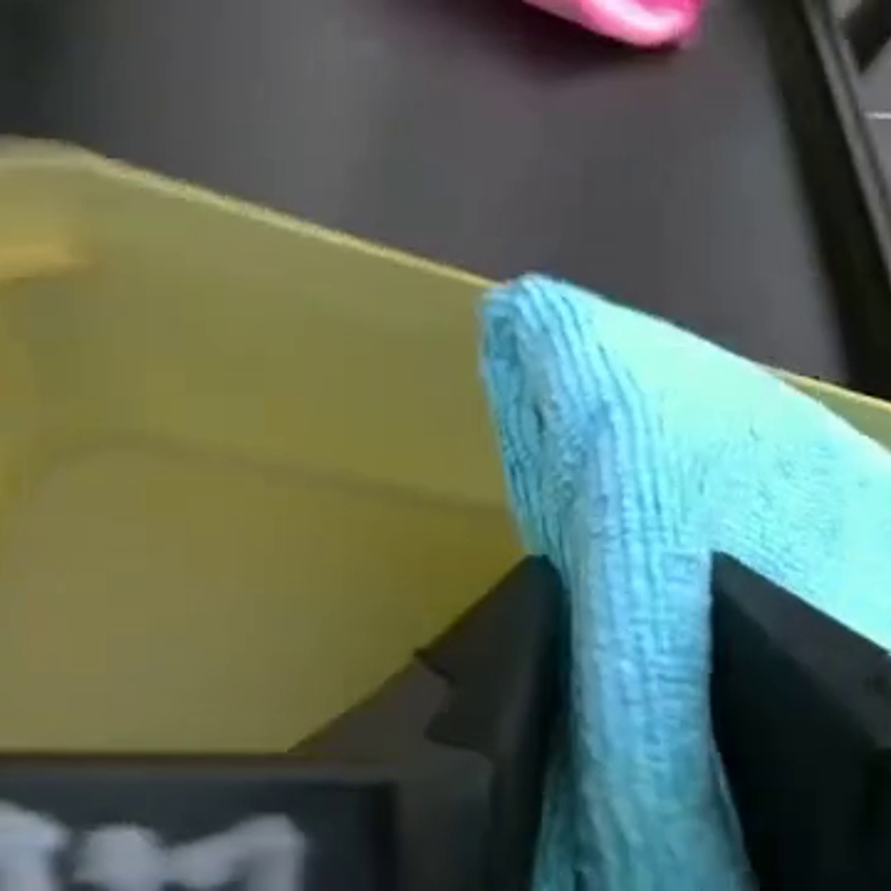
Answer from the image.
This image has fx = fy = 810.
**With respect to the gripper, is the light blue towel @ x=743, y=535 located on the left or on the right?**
right

